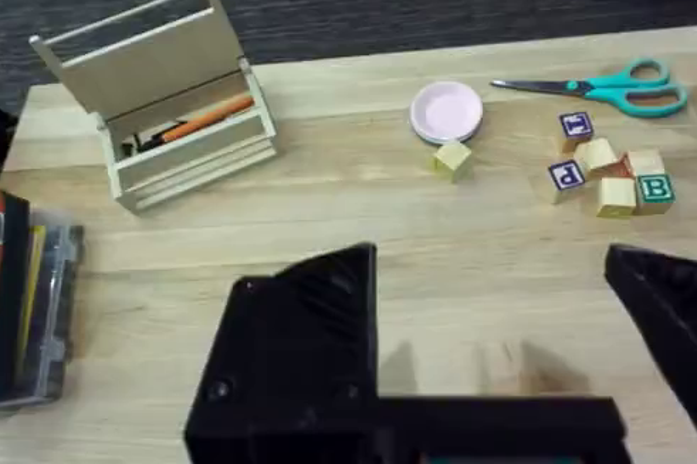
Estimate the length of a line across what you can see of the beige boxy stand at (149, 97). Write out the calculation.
Actual span ≈ 18.0 cm
Edge pixels: (98, 119), (242, 59)
Apparent span = √((242 - 98)² + (119 - 59)²) = 156 px
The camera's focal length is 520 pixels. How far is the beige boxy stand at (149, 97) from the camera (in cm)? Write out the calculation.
Depth = focal length · actual span / apparent span = 520 · 18.0 / 156 = 60.0 cm
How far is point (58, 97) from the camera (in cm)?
68.9
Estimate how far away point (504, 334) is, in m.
0.488
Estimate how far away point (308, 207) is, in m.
0.572
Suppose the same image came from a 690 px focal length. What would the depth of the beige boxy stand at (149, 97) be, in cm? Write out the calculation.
Depth = focal length · actual span / apparent span = 690 · 18.0 / 156 = 79.6 cm
